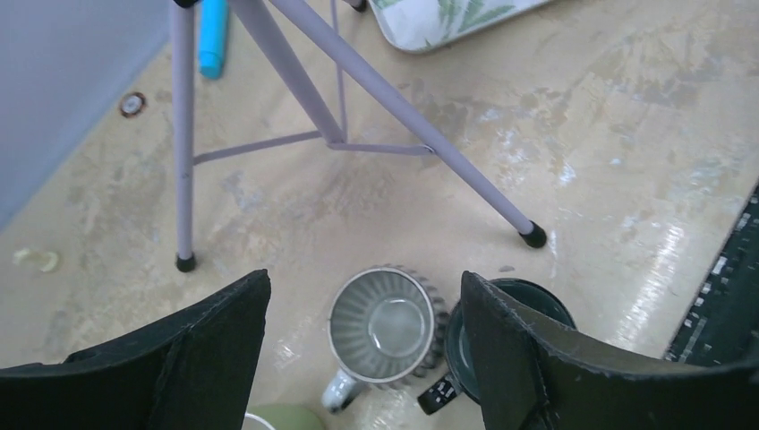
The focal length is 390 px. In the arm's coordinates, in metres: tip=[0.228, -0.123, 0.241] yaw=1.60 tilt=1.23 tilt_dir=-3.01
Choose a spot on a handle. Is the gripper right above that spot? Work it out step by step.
Handle: at (441, 393)
Where the gripper would land: (424, 322)
Offset right in the picture: about 0.010 m
Offset up in the picture: about -0.048 m
Picture right, in the arm's axes = (cos(yaw), sin(yaw)) = (cos(1.60), sin(1.60)) = (-0.029, 1.000)
Picture up, in the arm's axes = (-sin(yaw), cos(yaw)) = (-1.000, -0.029)
Move = offset right * picture right + offset up * picture up = 0.010 * (-0.029, 1.000) + (-0.048) * (-1.000, -0.029) = (0.048, 0.011) m
New position = tip + move = (0.228, -0.123) + (0.048, 0.011) = (0.276, -0.112) m
Distance to move = sqrt(0.048^2 + 0.011^2) = 0.049 m
Lined up (within 0.02 m)? 0.049 >= 0.02, so no
